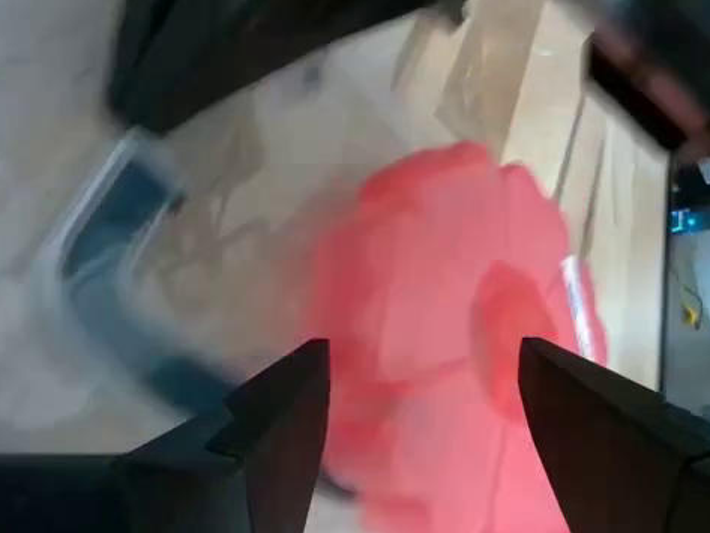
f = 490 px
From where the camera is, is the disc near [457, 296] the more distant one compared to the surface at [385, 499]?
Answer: Yes.
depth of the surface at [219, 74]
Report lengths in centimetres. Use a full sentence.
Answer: In this image, the depth of the surface at [219, 74] is roughly 11.5 centimetres.
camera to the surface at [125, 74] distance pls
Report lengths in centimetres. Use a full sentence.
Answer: The depth of the surface at [125, 74] is 11.4 centimetres.
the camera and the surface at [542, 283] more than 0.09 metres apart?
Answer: Yes.
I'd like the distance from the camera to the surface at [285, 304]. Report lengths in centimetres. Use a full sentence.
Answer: The estimated depth of the surface at [285, 304] from the camera is 13.7 centimetres.
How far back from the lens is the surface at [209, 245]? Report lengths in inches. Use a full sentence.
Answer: Measured from the camera, the surface at [209, 245] is 4.9 inches away.
